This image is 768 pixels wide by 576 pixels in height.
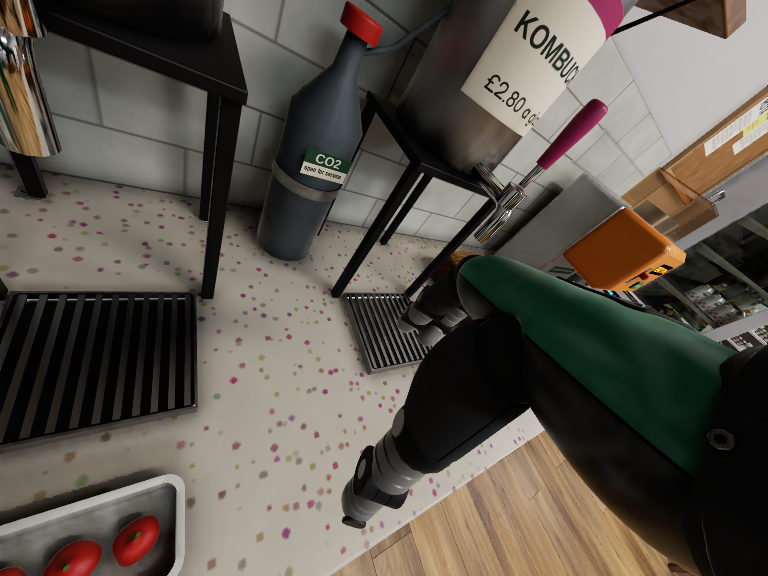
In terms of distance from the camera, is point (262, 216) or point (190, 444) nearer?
point (190, 444)

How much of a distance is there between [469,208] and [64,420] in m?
0.926

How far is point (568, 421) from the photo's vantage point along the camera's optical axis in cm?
6.6

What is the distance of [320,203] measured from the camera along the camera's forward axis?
0.460 meters

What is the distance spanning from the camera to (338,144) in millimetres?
387

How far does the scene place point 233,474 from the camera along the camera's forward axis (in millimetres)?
312

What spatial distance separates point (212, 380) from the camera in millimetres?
358

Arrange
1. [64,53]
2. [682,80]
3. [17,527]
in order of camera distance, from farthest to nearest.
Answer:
[682,80] > [64,53] > [17,527]

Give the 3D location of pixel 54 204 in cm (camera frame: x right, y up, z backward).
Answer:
(-48.1, 12.2, -39.4)

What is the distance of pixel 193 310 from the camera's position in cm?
39.5

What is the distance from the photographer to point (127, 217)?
43.8 centimetres

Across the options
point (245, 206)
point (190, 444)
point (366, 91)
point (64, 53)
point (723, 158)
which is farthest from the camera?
point (723, 158)

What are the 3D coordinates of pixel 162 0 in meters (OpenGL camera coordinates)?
(-0.155, 0.201, -0.189)

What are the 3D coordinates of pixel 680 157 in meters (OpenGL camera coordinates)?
(1.166, 0.513, -1.062)

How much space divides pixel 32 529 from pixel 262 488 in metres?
0.179

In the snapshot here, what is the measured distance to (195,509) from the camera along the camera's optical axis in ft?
0.922

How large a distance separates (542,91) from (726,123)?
126.9cm

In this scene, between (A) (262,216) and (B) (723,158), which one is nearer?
(A) (262,216)

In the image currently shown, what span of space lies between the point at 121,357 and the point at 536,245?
1055 mm

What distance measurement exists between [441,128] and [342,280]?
0.295 metres

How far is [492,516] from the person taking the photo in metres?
1.386

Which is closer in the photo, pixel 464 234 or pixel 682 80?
pixel 464 234

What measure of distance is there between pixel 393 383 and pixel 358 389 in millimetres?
74
